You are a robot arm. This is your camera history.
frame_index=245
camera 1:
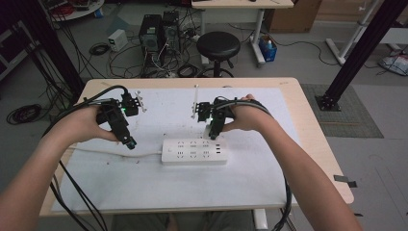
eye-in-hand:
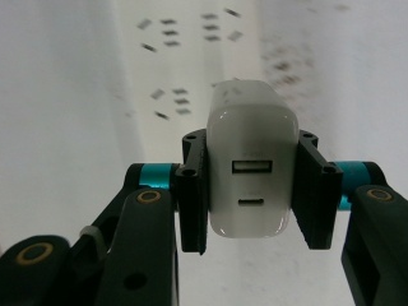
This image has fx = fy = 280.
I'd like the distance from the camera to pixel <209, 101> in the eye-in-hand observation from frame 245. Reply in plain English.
It's roughly 181mm from the lens.

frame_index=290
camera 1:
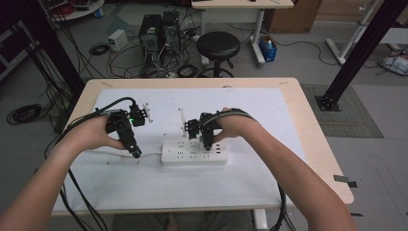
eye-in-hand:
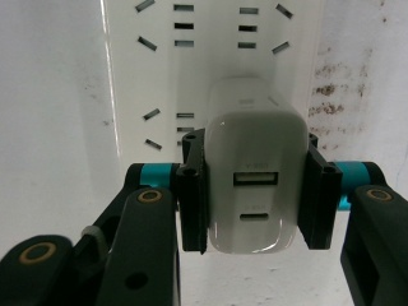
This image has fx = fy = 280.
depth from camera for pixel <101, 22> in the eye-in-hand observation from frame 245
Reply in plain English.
192mm or so.

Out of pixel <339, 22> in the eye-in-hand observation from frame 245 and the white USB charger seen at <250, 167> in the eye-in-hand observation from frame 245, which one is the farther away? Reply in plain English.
Farther: pixel <339, 22> in the eye-in-hand observation from frame 245

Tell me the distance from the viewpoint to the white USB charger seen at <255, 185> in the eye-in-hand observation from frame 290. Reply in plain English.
87mm, roughly.

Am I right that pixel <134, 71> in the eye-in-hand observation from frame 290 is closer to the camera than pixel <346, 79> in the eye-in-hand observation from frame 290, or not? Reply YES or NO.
YES

